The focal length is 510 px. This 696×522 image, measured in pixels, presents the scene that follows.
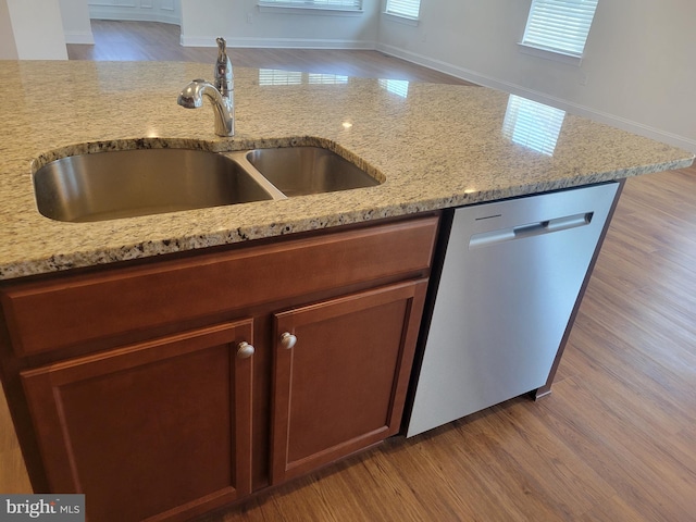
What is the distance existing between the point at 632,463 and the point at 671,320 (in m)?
1.12

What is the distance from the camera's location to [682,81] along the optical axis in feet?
15.8

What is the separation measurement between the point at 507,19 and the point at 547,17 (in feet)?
2.13

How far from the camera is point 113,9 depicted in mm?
9070

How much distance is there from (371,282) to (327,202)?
0.25 meters

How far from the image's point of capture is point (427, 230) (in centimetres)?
120

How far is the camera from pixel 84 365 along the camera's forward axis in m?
0.91

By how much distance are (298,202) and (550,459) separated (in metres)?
1.30

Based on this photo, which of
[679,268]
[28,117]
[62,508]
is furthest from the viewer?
[679,268]

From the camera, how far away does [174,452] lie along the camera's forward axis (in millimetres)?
1153

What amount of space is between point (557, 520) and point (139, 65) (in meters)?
2.19

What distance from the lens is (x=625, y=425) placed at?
1887 mm

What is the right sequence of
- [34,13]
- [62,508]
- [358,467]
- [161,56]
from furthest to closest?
[161,56] → [34,13] → [358,467] → [62,508]

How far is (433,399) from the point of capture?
1.56 m

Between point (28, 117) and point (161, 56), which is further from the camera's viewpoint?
point (161, 56)

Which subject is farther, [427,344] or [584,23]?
[584,23]

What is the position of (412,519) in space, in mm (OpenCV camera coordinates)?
(187, 746, 1462)

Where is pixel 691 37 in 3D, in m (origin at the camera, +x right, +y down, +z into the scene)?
(3.17, -2.06, 4.67)

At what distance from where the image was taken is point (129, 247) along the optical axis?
83cm

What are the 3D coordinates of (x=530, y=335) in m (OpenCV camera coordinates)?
(0.60, 0.24, 1.66)

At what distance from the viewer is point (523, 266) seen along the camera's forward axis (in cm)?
145

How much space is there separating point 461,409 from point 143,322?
1127 mm

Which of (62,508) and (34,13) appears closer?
(62,508)
